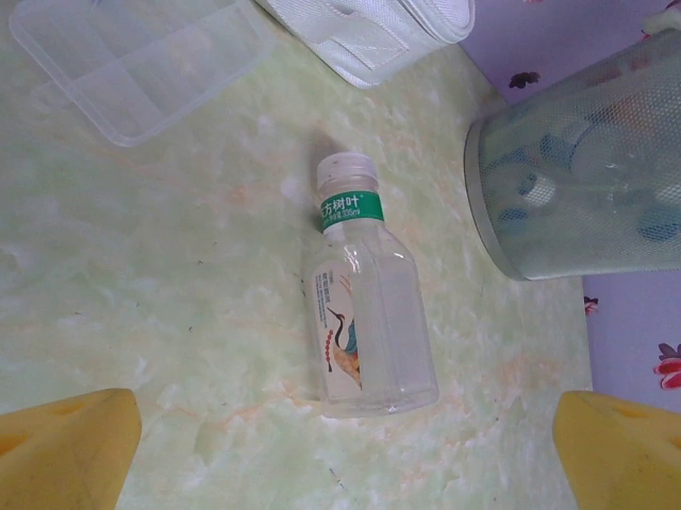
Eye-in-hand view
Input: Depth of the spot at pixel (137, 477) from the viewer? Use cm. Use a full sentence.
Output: The spot at pixel (137, 477) lies at roughly 18.1 centimeters from the camera.
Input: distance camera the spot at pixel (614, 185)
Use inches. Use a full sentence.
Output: Measured from the camera, the spot at pixel (614, 185) is 13.9 inches away.
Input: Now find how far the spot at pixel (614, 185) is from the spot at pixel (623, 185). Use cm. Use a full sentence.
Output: The Euclidean distance from the spot at pixel (623, 185) to the spot at pixel (614, 185) measures 0.6 centimeters.
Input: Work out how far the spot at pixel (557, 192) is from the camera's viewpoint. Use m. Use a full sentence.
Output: In camera coordinates, the spot at pixel (557, 192) has a depth of 0.388 meters.
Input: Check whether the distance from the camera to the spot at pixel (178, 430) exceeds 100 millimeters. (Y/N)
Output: Y
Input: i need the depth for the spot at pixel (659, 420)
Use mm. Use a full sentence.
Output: The distance from the camera to the spot at pixel (659, 420) is 73 millimeters.
